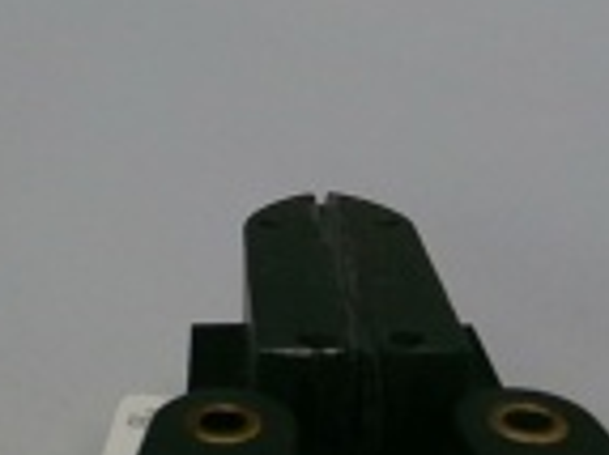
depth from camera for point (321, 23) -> Around 333 mm.
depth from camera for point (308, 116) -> 297 mm from the camera.
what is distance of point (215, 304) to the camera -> About 243 mm from the camera.
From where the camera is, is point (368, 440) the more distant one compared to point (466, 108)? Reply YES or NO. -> NO
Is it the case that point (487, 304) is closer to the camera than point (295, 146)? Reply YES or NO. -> YES
